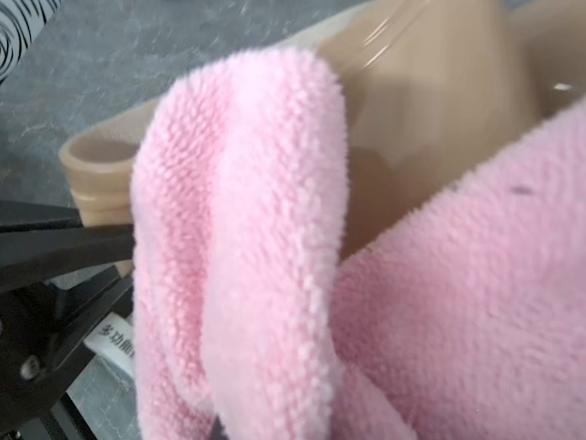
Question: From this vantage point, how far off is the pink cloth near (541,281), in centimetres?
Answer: Approximately 8.6 centimetres

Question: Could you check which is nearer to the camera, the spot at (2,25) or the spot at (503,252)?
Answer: The spot at (503,252)

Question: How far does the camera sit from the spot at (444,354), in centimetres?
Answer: Approximately 9.3 centimetres

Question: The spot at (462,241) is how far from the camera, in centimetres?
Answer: Approximately 9.0 centimetres

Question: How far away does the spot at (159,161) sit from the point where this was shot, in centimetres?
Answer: Approximately 8.1 centimetres

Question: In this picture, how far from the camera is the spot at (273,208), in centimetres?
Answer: Approximately 7.1 centimetres

